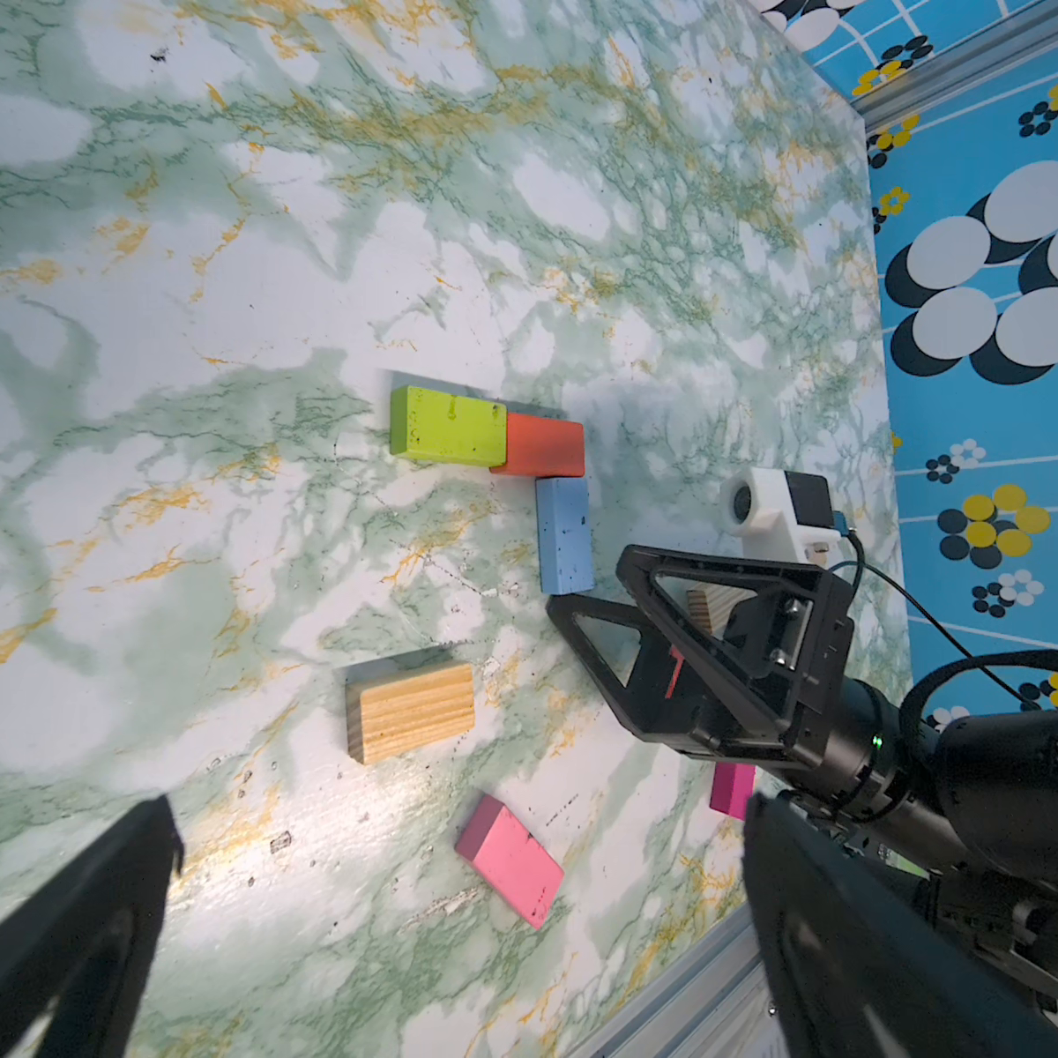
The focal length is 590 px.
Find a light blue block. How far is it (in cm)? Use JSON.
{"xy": [563, 537], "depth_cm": 32.8}
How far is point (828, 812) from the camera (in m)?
0.267
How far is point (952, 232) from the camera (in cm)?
69.5
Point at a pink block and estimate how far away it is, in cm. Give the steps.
Pixel: (510, 871)
Edge pixels: (489, 883), (536, 838)
Size in pixels = sqrt((536 - 489)^2 + (883 - 838)^2) = 65 px
True size ≈ 3.1 cm
Depth = focal length * true size / size in pixels = 590 * 3.1 / 65 = 28.1 cm
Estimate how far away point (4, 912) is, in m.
0.186
